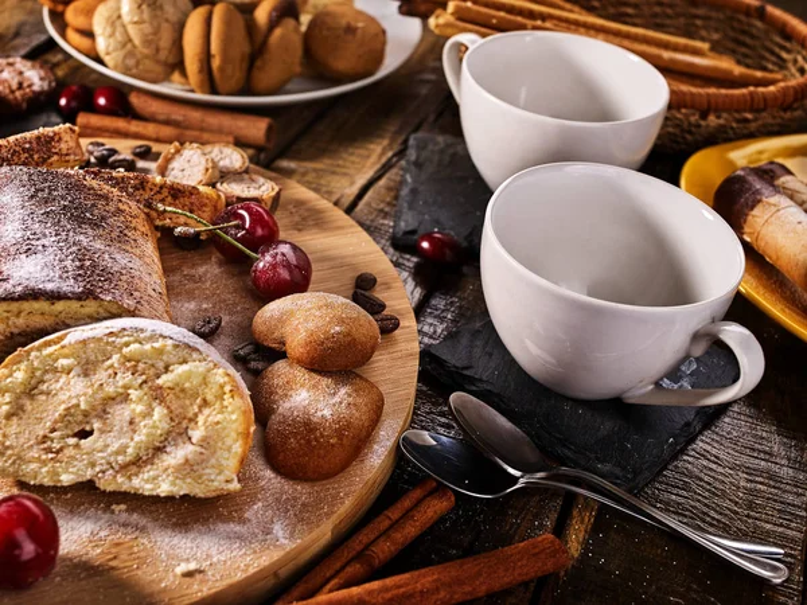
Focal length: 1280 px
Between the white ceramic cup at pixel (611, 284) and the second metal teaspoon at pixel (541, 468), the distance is 10 centimeters.
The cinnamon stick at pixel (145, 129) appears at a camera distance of 61 centimeters.
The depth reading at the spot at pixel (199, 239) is 53 centimeters.
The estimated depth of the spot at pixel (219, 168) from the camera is 57 centimeters.
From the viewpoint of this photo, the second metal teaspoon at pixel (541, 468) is 46 centimeters away.
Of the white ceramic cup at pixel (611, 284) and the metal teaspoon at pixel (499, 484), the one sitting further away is the white ceramic cup.
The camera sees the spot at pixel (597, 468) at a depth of 46 centimeters.
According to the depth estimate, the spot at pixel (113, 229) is 49 centimeters from the camera.
